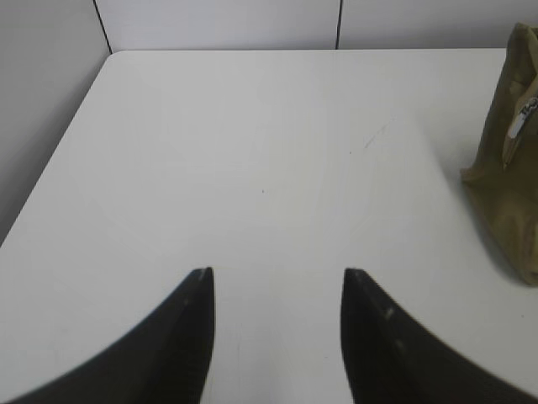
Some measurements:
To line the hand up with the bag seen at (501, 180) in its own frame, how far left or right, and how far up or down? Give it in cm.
22.8 to the right and 6.7 down

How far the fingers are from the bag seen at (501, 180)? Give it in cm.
37.9

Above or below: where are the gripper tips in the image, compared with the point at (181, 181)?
below

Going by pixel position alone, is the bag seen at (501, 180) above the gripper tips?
yes

